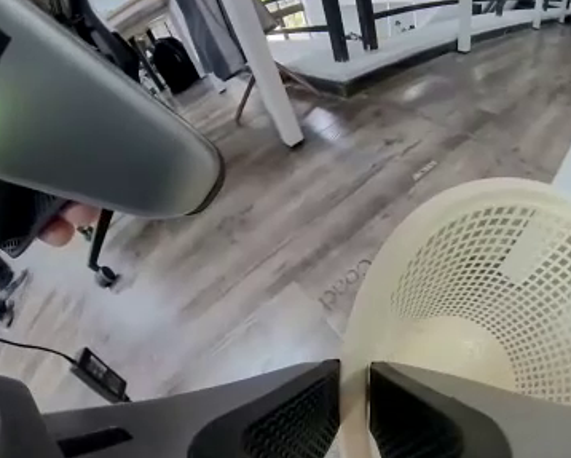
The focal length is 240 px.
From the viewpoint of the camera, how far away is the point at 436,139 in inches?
21.59

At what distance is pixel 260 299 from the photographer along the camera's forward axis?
0.478 m

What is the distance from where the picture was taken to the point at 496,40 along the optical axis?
35.74 inches

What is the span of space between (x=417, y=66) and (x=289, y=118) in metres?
0.727

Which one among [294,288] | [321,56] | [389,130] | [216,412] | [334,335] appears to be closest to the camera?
[216,412]

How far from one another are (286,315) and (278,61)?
1.310 m

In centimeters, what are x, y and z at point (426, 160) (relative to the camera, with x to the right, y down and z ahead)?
(34.4, -18.1, 51.7)

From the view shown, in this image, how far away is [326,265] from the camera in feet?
1.510

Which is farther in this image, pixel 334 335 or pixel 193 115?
pixel 193 115

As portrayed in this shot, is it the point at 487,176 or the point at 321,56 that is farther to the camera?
the point at 321,56

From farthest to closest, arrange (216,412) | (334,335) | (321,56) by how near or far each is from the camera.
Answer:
(321,56) → (334,335) → (216,412)

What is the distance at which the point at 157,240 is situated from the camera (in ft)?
2.482

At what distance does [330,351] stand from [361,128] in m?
0.638

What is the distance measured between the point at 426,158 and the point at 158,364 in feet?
2.636

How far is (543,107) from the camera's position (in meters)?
0.462

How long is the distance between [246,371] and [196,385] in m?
0.119

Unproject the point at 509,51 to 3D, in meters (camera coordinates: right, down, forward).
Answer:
(1.148, -1.048, 0.775)

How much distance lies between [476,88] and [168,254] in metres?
1.187

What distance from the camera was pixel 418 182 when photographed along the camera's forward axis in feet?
1.592

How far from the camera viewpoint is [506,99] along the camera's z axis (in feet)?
1.793

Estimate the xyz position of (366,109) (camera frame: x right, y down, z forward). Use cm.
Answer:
(26.1, -42.5, 75.6)

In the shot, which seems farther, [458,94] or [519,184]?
[458,94]

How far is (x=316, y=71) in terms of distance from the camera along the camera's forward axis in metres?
0.924
